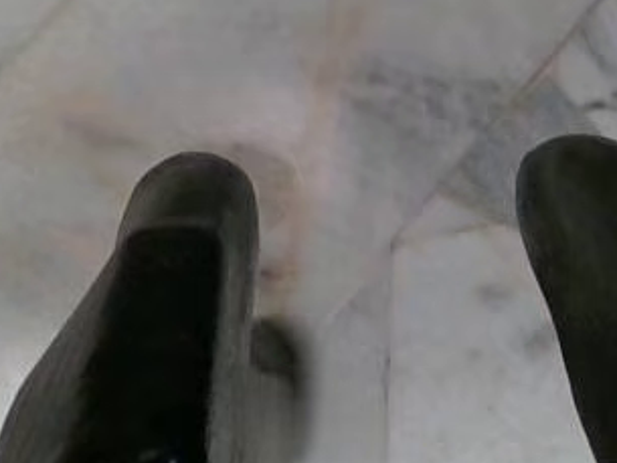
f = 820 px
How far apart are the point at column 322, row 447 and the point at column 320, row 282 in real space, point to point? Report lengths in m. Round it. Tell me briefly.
Looks like 0.13 meters.

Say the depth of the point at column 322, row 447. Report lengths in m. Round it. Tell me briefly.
Approximately 0.65 meters.

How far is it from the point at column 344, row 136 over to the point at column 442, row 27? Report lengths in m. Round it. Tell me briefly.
My estimate is 0.12 meters.

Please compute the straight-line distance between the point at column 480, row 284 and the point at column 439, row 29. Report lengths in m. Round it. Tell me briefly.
Approximately 0.20 meters.

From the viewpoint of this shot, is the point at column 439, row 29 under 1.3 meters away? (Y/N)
Y.

